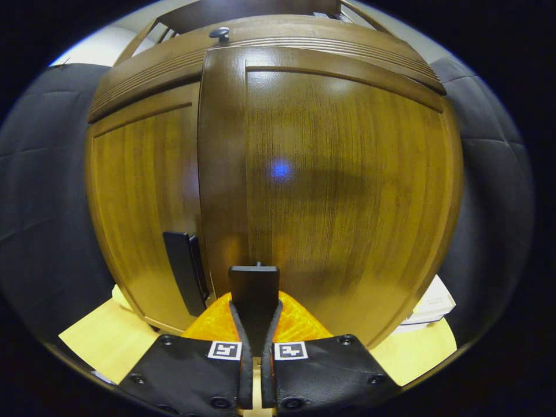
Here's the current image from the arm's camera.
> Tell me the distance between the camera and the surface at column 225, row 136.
Approx. 11.9 cm.
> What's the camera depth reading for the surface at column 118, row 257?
Approx. 21.6 cm.
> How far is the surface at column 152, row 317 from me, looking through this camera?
Approx. 26.9 cm.
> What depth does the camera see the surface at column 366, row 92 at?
Approx. 11.7 cm.
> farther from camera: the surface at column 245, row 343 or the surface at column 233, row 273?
The surface at column 233, row 273.
